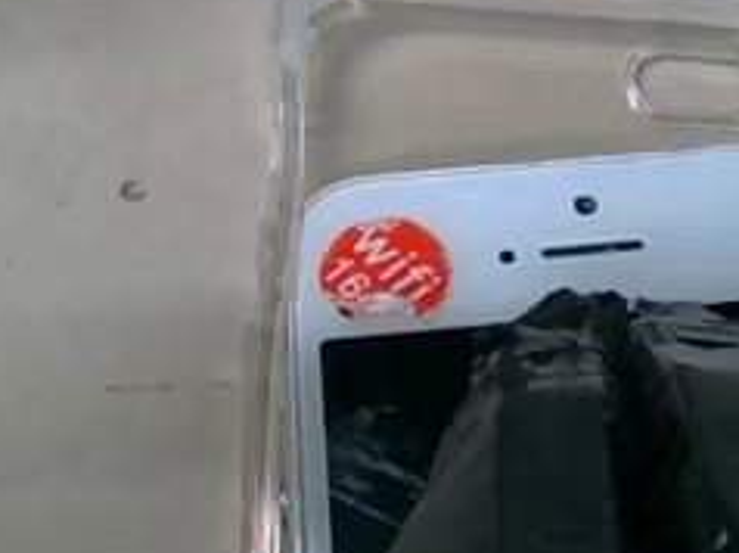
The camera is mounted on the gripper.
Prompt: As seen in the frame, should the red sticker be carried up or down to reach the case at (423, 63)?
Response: up

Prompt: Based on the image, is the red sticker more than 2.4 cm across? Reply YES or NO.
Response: NO.

